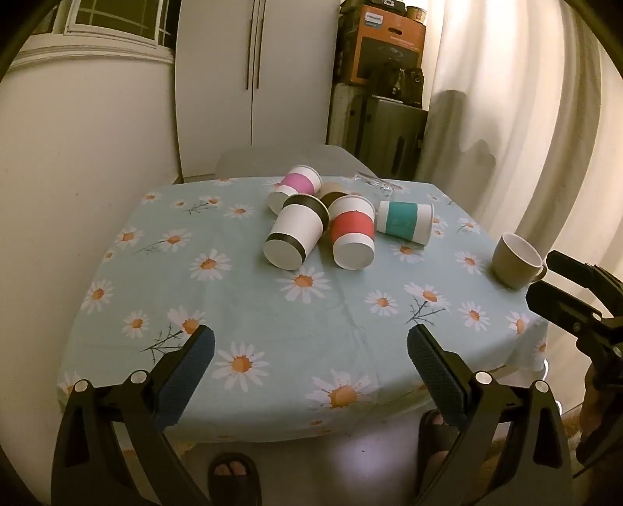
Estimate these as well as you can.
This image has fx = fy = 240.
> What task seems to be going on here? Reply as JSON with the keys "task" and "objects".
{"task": "handling or arranging cups on a table", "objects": ["paper cups", "mug"]}
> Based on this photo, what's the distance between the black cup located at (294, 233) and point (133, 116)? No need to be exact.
42 in
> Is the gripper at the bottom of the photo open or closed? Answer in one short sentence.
The gripper is open.
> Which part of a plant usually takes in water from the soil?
The roots
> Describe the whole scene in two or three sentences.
A table covered with a pale blue cloth printed with white daisies holds a cluster of paper cups with coloured bands, plus a mug near the right edge. Black gripper parts reach in from the bottom and right, and a person's feet in dark sandals show below the table. Behind the table are a pale cabinet, some stacked boxes and a light curtain.
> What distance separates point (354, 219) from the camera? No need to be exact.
13 in
